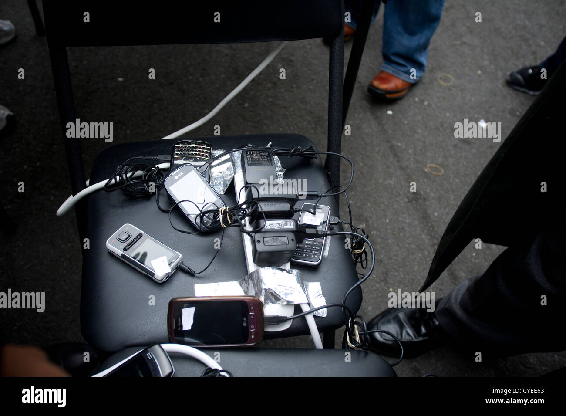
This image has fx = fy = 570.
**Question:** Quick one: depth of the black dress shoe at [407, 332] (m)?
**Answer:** 1.102 meters.

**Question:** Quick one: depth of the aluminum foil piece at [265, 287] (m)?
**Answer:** 0.709 meters.

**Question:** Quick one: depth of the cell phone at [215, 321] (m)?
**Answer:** 0.691 meters.

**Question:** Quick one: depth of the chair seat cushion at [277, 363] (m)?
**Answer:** 0.667 meters.

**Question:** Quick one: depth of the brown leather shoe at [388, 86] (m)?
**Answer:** 1.552 meters.

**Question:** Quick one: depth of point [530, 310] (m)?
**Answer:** 0.888 meters.

